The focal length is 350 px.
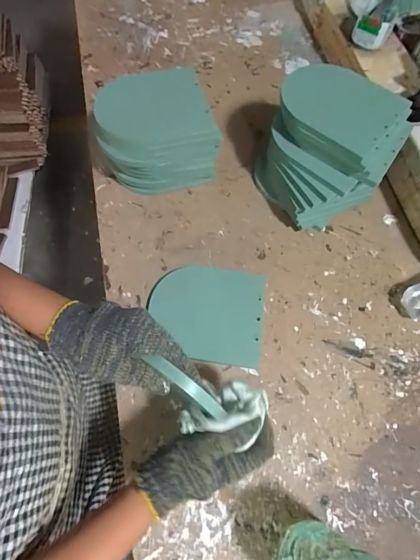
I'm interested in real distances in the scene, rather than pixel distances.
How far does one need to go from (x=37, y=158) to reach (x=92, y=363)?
147.8cm

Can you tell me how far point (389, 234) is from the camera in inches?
24.50

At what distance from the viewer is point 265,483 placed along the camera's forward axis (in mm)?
463

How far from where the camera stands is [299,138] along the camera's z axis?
1.715 feet

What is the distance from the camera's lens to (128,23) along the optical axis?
83.5 centimetres

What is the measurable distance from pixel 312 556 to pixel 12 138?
173.2 centimetres

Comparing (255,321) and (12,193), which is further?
(12,193)

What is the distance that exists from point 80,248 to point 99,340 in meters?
1.30

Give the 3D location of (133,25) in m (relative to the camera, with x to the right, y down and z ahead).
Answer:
(-0.191, -0.631, 0.830)

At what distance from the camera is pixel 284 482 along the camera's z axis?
0.47 meters

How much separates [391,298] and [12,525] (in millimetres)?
561

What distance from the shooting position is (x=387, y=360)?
0.54 m

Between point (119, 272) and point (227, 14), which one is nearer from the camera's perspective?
point (119, 272)

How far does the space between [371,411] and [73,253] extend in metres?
1.36

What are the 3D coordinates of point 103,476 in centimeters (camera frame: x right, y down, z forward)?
(-15.8, 28.9, 51.9)

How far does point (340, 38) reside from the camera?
2.386 ft

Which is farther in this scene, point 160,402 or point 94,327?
point 160,402

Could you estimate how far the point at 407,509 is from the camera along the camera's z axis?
0.47 meters

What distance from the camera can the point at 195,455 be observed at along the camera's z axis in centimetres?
35.3

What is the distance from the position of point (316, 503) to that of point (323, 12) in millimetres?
938

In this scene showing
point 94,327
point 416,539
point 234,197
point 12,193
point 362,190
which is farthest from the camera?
point 12,193

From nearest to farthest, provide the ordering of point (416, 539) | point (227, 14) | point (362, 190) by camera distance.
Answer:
point (416, 539)
point (362, 190)
point (227, 14)

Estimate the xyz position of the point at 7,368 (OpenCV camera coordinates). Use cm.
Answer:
(-15.9, 6.8, 26.9)
